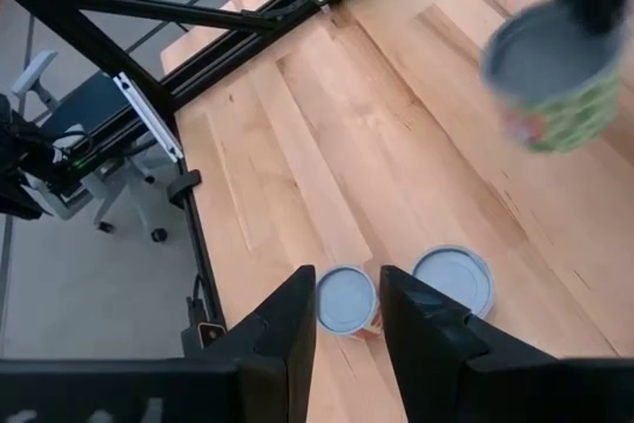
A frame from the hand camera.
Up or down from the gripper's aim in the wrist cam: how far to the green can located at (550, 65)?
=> Roughly 6.0 centimeters up.
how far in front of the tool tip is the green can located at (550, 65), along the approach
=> That'd be 11.9 centimeters.
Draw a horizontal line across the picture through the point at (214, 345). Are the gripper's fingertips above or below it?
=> In the picture, the gripper's fingertips are above the point at (214, 345).
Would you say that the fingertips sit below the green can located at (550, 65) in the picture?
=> Yes.
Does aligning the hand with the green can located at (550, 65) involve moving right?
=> Yes.
